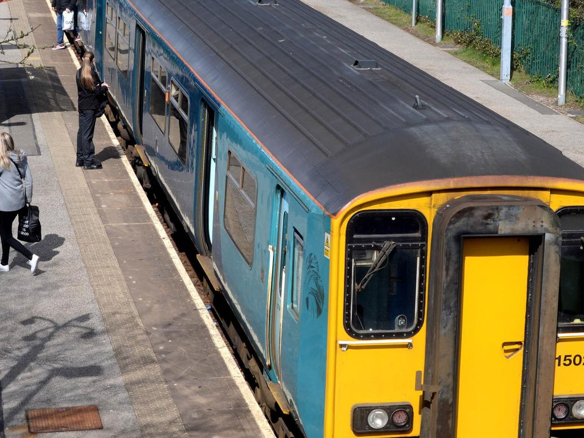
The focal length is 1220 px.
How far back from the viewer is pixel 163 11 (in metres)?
14.8

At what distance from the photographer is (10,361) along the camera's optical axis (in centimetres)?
1134

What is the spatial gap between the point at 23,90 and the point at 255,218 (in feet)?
45.7

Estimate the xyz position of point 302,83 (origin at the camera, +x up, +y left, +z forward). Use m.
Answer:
(1.12, -0.09, 10.09)

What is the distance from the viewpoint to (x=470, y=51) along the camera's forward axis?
29.1m

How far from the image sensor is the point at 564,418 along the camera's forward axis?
25.6 ft

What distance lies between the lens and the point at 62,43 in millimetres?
26481

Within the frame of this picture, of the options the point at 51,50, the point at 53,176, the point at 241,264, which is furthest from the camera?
the point at 51,50

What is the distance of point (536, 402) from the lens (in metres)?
7.46

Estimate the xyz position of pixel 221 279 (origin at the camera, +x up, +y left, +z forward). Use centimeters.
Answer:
(-56, 65, 1126)

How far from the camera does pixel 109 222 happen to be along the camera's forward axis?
1551cm

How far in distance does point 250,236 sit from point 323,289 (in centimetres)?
232

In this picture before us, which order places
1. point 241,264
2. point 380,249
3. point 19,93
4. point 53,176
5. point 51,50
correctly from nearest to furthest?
point 380,249 → point 241,264 → point 53,176 → point 19,93 → point 51,50

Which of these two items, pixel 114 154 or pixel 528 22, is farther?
pixel 528 22

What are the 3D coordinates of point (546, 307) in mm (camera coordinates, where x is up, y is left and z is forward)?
(-532, -1528, 7331)

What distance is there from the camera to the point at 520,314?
24.3 ft

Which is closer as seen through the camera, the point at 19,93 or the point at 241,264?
the point at 241,264

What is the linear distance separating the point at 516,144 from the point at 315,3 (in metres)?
27.2

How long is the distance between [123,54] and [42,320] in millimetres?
6252

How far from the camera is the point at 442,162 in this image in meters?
7.59

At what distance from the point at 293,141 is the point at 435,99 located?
125cm

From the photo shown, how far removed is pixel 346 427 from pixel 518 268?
4.73 ft

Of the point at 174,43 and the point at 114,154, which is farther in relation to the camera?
the point at 114,154
